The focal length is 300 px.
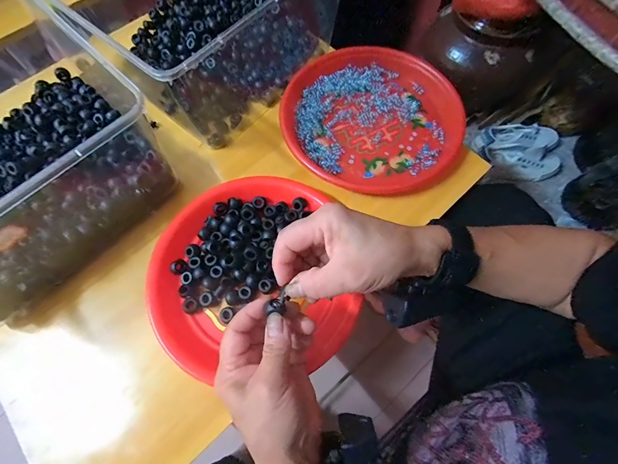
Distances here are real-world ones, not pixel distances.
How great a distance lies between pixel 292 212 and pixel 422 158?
0.191 meters

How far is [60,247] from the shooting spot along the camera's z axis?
1.040ft

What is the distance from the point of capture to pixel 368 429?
0.247m

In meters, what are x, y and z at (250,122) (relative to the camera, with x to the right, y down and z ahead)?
(-0.084, -0.158, 0.436)

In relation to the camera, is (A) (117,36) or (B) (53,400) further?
(A) (117,36)

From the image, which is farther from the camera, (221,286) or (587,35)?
(587,35)

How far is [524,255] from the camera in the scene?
0.265 metres

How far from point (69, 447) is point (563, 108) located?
128.3 centimetres

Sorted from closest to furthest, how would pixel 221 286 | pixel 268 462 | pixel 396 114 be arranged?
1. pixel 268 462
2. pixel 221 286
3. pixel 396 114

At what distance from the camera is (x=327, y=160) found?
0.399 meters

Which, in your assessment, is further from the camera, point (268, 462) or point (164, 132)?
point (164, 132)

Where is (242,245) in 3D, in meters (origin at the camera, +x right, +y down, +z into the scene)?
(-0.077, 0.015, 0.344)

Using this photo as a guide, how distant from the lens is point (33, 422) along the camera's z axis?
313 millimetres

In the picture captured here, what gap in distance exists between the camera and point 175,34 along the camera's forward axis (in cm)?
45.7

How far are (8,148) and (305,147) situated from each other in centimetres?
36.3

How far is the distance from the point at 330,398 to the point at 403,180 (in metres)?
0.604

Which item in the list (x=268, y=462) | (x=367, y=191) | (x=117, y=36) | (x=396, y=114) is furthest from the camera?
(x=117, y=36)

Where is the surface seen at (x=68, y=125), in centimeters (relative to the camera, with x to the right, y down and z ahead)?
(-30.3, -13.4, 37.9)

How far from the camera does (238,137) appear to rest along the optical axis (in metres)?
0.426

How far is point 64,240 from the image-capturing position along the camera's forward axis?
1.043ft

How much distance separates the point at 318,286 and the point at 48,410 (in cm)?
34.9

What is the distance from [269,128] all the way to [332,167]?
11.3cm

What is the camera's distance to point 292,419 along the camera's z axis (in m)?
0.215
